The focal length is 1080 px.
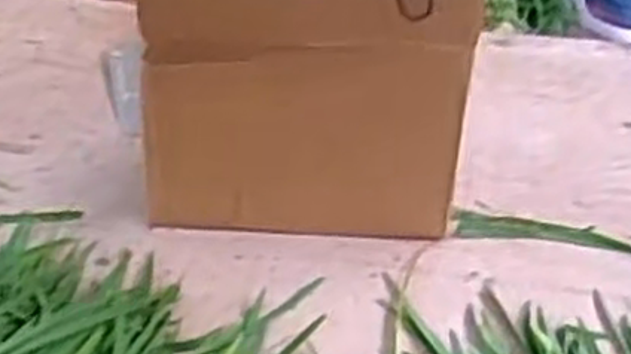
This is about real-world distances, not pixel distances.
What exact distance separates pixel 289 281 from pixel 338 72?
15.0cm

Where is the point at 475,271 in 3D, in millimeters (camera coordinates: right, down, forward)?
(114, 67, 777)

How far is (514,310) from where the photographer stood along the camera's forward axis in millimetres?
739

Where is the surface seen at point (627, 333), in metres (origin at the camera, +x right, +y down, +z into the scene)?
(0.204, 0.103, 0.722)

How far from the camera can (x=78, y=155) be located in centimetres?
88.2

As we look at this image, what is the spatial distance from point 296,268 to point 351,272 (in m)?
0.04

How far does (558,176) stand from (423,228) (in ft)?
0.53

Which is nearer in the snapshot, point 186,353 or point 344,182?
point 186,353

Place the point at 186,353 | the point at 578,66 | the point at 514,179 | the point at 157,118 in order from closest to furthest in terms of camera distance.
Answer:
the point at 186,353
the point at 157,118
the point at 514,179
the point at 578,66

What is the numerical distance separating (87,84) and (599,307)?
50.0 cm

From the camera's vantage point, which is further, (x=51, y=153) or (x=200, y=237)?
(x=51, y=153)

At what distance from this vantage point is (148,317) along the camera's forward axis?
0.69 meters

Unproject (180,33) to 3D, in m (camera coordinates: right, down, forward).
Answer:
(-0.091, -0.097, 0.720)

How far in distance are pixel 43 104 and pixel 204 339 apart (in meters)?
0.35

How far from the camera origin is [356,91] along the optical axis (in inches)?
29.46

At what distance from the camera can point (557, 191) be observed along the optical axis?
2.868 ft

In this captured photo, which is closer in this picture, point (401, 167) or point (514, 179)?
point (401, 167)

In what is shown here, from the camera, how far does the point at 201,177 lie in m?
0.78

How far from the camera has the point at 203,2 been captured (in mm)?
712

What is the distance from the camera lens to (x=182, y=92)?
74.3 centimetres

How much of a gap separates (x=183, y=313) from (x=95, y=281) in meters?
0.07

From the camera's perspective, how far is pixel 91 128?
0.92 metres

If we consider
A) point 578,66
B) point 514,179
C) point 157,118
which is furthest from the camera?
point 578,66
